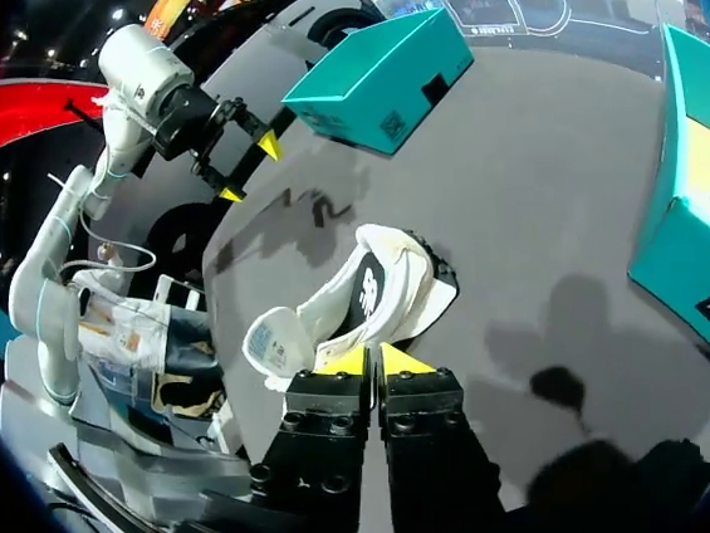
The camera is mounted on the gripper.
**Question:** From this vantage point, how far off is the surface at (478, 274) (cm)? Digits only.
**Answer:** 26.9

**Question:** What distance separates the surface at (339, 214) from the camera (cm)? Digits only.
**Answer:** 46.4

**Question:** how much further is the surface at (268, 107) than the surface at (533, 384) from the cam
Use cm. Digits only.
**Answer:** 192.7

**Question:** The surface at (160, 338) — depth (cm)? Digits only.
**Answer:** 110.4

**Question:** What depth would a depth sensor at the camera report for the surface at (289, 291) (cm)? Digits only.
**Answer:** 47.9

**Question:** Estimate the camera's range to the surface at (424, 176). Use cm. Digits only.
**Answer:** 36.8

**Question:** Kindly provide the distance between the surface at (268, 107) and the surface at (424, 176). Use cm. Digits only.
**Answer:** 241.2

